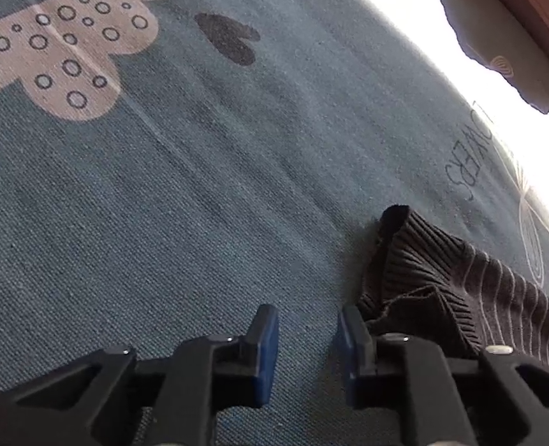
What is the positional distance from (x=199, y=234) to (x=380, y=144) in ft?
0.439

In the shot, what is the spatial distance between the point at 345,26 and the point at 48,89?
214 mm

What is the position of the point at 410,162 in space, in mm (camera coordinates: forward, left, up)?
(277, -81, 36)

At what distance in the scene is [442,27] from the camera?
0.413 metres

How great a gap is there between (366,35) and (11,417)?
323 millimetres

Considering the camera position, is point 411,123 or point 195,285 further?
point 411,123

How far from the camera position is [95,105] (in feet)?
0.606

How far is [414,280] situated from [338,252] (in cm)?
3.8

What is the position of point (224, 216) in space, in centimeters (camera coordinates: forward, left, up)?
(19.6, 2.1, 0.3)

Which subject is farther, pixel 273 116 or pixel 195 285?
pixel 273 116

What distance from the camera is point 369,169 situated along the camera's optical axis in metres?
0.254

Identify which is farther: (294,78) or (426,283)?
(294,78)

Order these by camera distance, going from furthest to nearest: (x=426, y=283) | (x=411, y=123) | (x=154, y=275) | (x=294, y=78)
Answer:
(x=411, y=123), (x=294, y=78), (x=426, y=283), (x=154, y=275)

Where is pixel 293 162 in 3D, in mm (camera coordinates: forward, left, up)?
(227, -9, 29)

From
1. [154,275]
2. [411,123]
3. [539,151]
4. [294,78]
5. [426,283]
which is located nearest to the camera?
[154,275]

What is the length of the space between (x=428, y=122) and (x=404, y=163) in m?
0.055

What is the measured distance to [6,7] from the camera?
6.89 inches

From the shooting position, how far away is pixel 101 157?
0.177 m

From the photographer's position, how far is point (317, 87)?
0.264m

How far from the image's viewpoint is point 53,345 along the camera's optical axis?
5.47 inches

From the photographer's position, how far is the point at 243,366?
10.4 cm

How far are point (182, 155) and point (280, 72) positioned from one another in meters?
0.085

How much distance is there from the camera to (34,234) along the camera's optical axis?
151 mm
